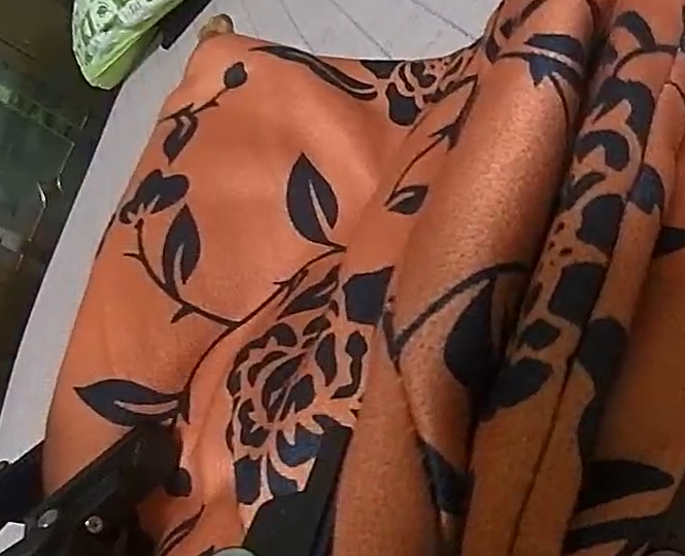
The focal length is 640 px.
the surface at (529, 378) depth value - 3.0 inches
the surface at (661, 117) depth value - 3.6 inches
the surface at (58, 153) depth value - 43.8 inches
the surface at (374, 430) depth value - 3.2 inches
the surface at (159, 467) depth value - 6.3 inches
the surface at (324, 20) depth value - 15.9 inches
